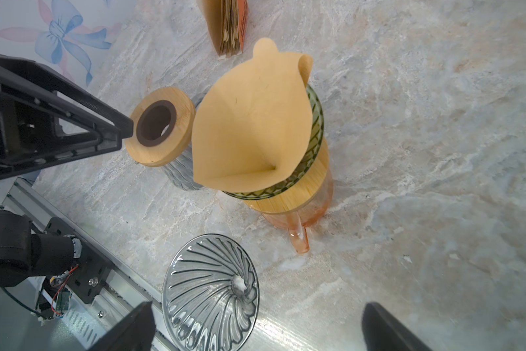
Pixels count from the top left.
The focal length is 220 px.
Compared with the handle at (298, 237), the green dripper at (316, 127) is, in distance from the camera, closer.
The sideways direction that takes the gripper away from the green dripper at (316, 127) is left.
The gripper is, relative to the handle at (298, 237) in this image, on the left.
